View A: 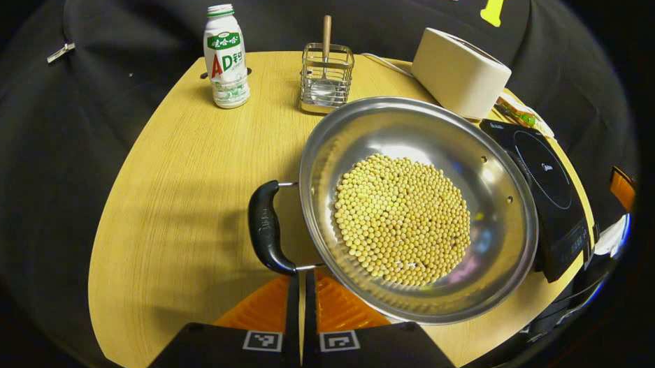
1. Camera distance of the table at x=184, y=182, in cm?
23.2
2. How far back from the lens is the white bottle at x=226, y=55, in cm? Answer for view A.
24.7
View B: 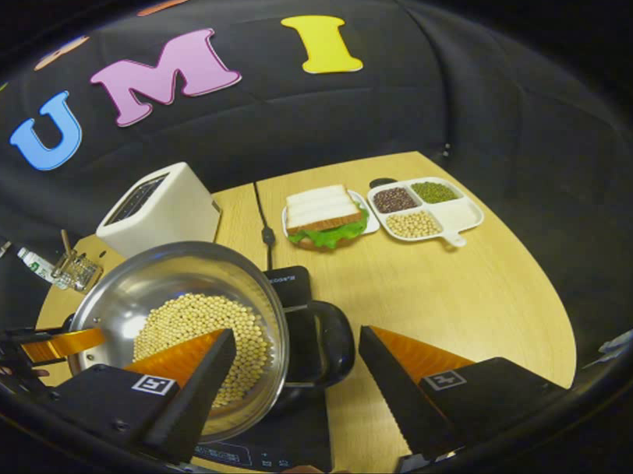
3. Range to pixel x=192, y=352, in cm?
9.5
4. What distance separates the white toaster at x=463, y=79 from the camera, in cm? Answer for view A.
32.1
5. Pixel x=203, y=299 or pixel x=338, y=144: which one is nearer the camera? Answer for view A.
pixel x=203, y=299
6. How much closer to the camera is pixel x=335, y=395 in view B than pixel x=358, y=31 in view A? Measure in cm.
38.3
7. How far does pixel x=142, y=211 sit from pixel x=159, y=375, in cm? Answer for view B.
24.8
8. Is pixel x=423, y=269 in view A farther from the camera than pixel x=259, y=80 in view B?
nope
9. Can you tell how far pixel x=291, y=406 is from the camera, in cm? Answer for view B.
13.8
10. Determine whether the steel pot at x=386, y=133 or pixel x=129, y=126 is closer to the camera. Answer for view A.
steel pot at x=386, y=133
